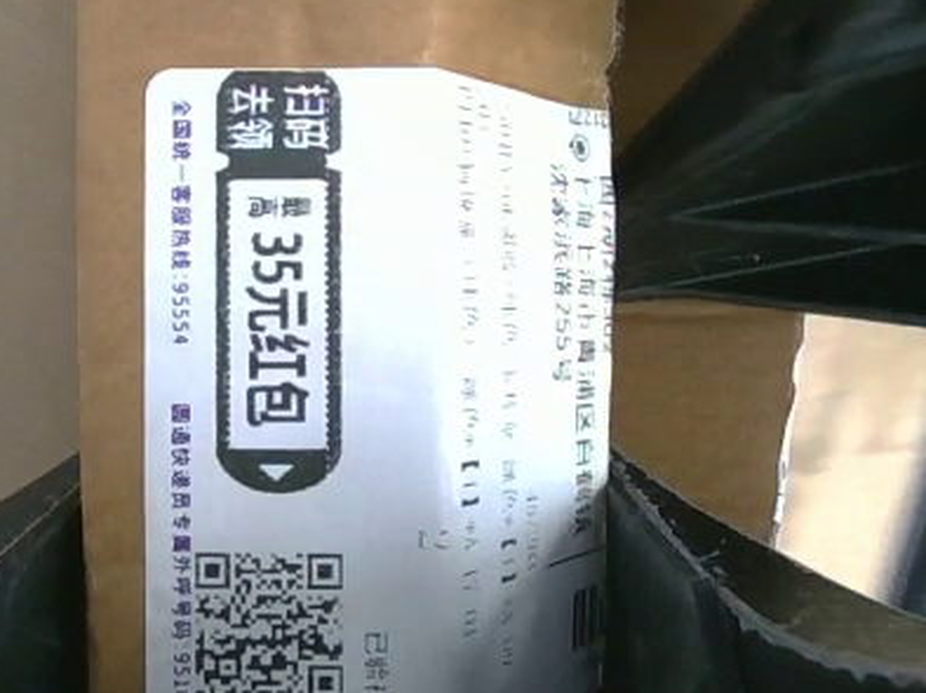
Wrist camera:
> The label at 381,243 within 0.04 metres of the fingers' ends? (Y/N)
N
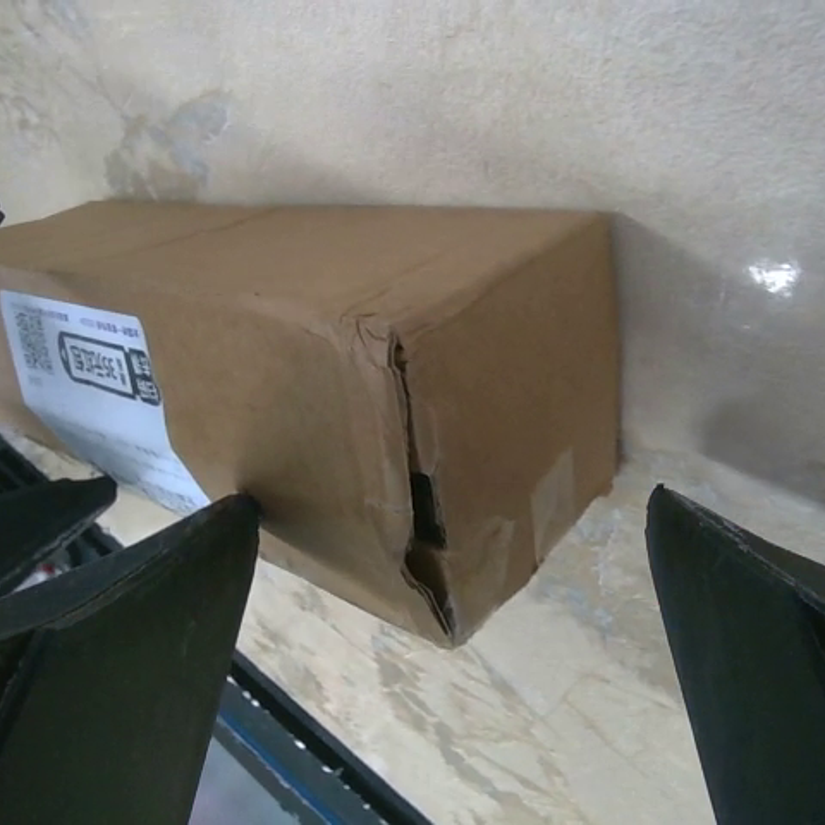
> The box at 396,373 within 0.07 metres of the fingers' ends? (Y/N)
Y
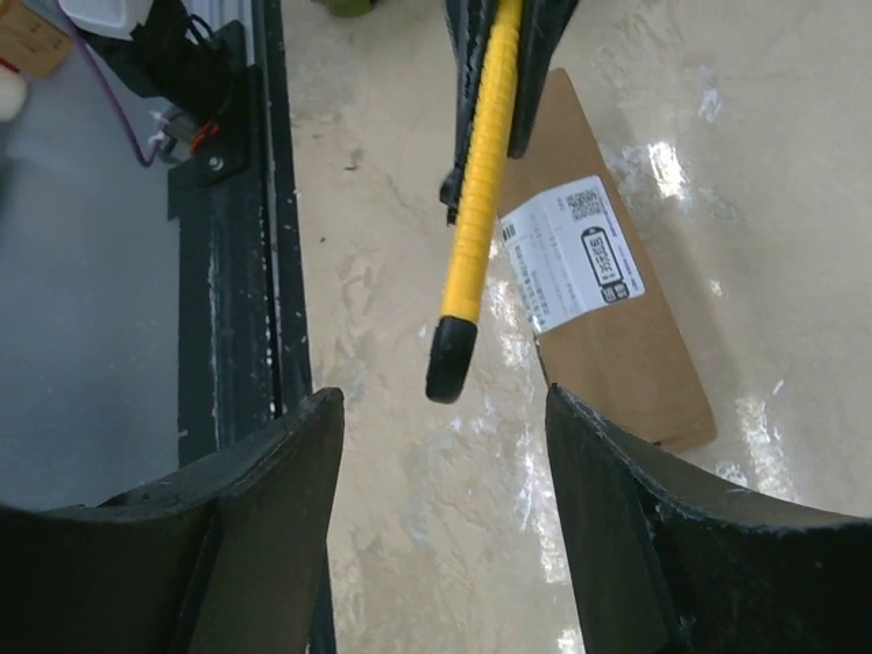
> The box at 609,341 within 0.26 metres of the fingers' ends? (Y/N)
Y
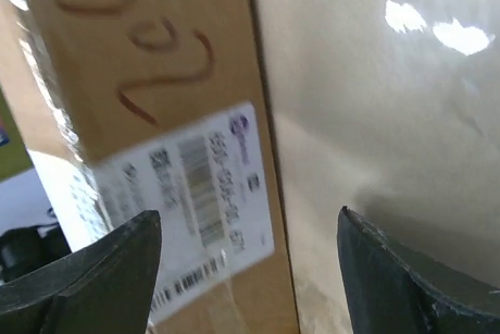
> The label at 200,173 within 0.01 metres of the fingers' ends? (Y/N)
N
